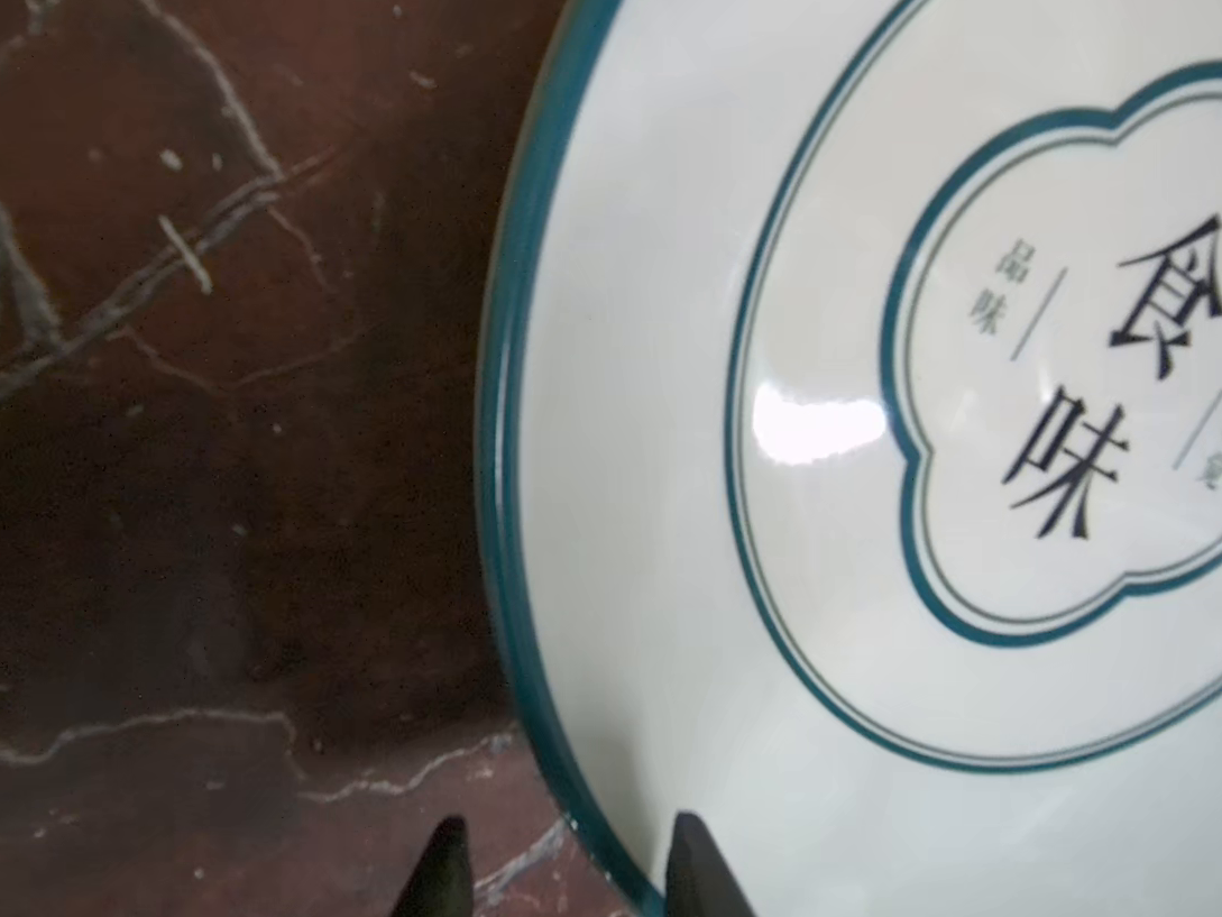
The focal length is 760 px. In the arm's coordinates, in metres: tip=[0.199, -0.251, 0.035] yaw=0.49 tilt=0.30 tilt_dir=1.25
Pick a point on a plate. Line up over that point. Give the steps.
Plate: pixel (1008, 333)
Spot straight below the gripper: (557, 840)
Gap right in the picture ≈ 0.072 m
Gap up in the picture ≈ 0.056 m
Picture right, in the arm's axes = (cos(yaw), sin(yaw)) = (cos(0.49), sin(0.49)) = (0.882, 0.471)
Picture up, in the arm's axes = (-sin(yaw), cos(yaw)) = (-0.471, 0.882)
Move = gap right × picture right + gap up × picture up = 0.072 × (0.882, 0.471) + 0.056 × (-0.471, 0.882) = (0.037, 0.083) m
Goal = tip + move = (0.199, -0.251) + (0.037, 0.083) = (0.236, -0.168) m
Length of the move = √(0.037² + 0.083²) = 0.091 m
Lined up already (within 0.02 m)? 0.091 ≥ 0.02, so no
